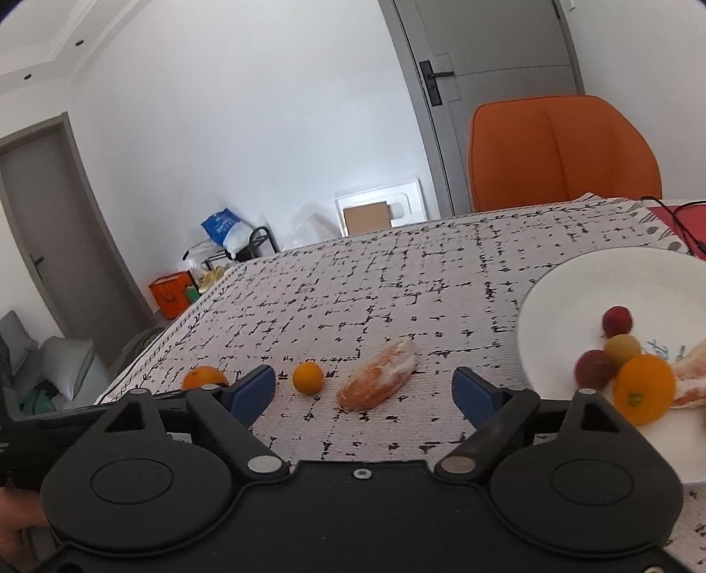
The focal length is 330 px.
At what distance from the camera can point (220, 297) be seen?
0.47 m

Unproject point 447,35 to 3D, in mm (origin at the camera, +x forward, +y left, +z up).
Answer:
(1152, -394, 1195)

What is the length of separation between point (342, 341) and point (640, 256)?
0.877 ft

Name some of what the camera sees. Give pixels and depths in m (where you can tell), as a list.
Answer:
- white plate (573,290): 0.206 m
- orange (644,388)

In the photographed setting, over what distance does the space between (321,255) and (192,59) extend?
6.211 ft

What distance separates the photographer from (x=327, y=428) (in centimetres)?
20.7

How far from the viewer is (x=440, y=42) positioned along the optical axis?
118.0 cm

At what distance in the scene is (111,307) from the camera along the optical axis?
209.3 centimetres

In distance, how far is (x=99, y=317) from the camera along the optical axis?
1.97 m

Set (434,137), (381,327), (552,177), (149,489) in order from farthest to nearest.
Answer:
(434,137), (552,177), (381,327), (149,489)

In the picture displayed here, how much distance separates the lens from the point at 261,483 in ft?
0.17

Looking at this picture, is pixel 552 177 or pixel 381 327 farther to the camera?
pixel 552 177

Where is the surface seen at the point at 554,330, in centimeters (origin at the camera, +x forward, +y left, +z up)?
(18.8, -12.5, -2.6)

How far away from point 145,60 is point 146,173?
2.748ft

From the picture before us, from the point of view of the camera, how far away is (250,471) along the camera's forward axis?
5.4 centimetres

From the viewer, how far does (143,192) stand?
1.95 metres

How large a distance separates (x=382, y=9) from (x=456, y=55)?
423 millimetres

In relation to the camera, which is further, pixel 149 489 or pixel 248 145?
pixel 248 145
